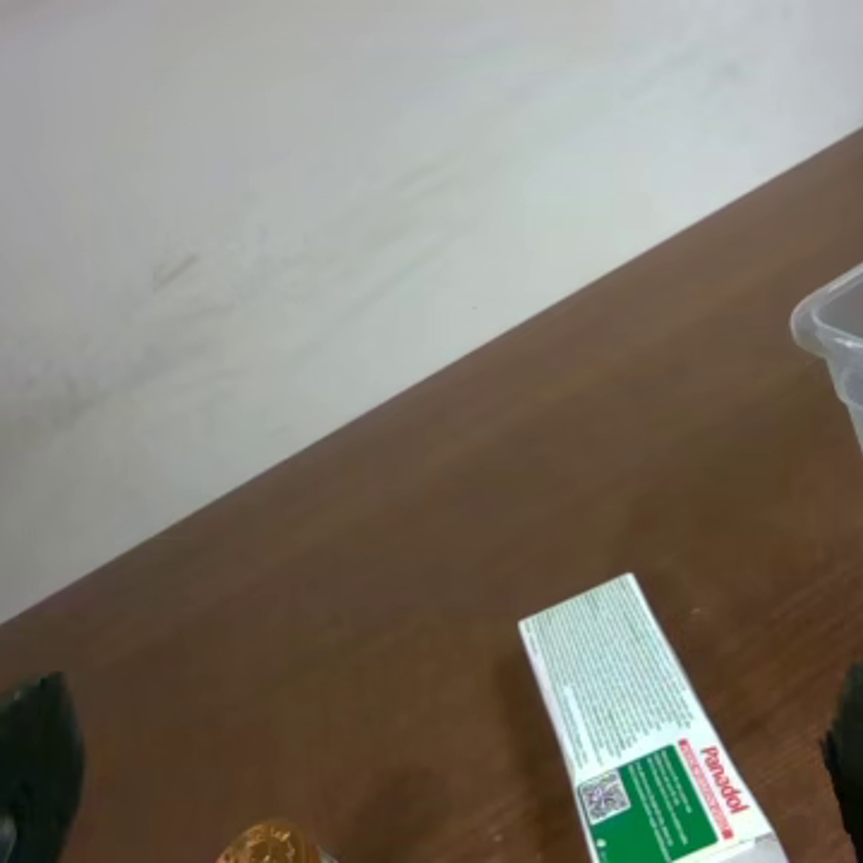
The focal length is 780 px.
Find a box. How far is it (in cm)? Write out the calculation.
Position in the image: (638, 734)
Edge pixels: (572, 785), (702, 714)
Apparent size = sqrt((702 - 572)^2 + (785 - 714)^2) = 148 px
Physical size: about 4.8 cm
Distance from the camera = focal length * physical size / apparent size = 780 * 4.8 / 148 = 25.3 cm
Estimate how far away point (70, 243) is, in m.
0.54
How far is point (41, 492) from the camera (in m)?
0.60
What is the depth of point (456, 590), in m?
0.40
